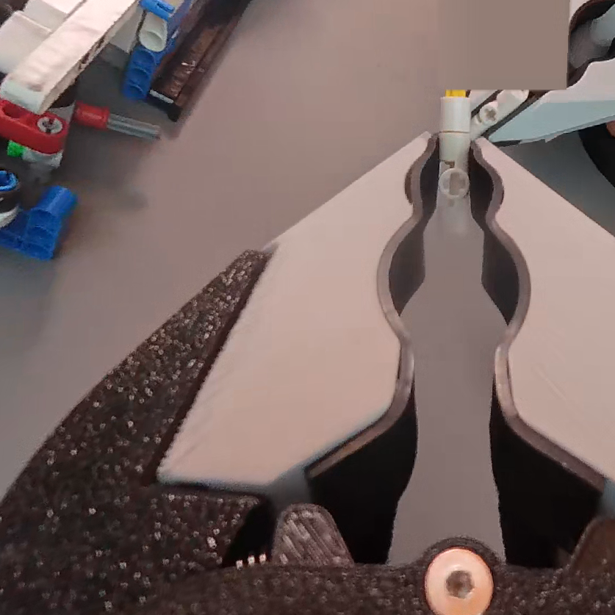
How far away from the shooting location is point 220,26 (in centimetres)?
22.9

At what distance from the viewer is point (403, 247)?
9.9cm

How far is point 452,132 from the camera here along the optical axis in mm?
128

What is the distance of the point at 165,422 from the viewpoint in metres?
0.079

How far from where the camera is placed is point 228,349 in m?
0.087

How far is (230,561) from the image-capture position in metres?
0.066

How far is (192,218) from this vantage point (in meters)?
0.200
